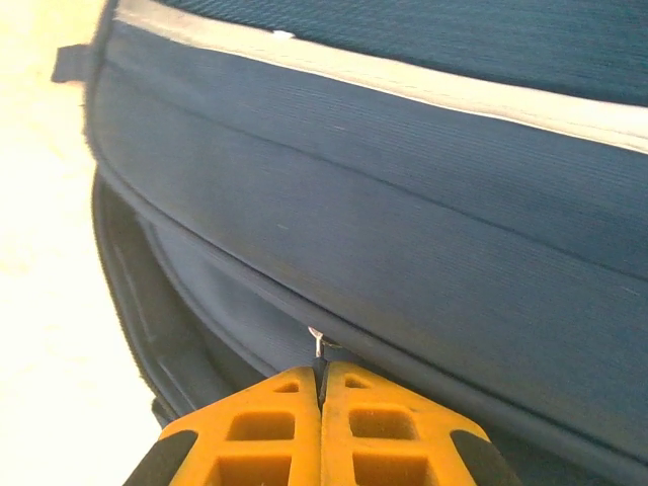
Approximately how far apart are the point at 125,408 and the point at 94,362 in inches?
1.43

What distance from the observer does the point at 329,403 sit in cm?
7.2

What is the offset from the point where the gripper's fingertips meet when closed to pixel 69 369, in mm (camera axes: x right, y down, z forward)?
(-160, 47, 156)

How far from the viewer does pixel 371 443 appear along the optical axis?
6.0cm

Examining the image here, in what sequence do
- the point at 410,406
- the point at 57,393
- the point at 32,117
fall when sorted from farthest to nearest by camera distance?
the point at 32,117, the point at 57,393, the point at 410,406

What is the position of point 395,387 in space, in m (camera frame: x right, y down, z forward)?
(0.014, 0.029, 0.078)

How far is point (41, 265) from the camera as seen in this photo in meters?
0.273

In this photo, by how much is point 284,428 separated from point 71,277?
24.2 cm

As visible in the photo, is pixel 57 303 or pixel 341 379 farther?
pixel 57 303

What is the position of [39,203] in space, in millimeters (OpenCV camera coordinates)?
(-200, -27, 280)

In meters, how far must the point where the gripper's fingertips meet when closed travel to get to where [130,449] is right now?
0.187

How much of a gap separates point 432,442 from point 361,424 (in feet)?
0.051

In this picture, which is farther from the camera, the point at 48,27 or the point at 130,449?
the point at 48,27

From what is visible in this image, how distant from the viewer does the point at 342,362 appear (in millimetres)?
91

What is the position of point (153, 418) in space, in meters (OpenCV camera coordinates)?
(-0.093, 0.098, 0.218)

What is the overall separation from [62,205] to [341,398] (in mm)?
271

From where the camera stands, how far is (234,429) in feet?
0.220

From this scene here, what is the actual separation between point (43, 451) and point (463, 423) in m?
0.294

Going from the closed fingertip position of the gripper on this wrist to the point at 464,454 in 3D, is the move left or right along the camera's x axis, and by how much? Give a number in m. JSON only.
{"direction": "right", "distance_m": 0.020}

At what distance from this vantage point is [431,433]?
0.063m

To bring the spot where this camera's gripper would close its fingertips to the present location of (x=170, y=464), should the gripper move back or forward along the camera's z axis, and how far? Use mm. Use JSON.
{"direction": "back", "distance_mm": 39}

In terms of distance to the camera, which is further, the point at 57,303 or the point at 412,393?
the point at 57,303

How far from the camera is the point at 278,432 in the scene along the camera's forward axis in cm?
7.3

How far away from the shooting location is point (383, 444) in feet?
0.198

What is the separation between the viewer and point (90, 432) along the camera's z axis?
9.30 inches

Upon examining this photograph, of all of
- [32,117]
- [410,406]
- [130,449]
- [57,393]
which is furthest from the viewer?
[32,117]

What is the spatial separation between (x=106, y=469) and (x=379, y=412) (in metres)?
0.229
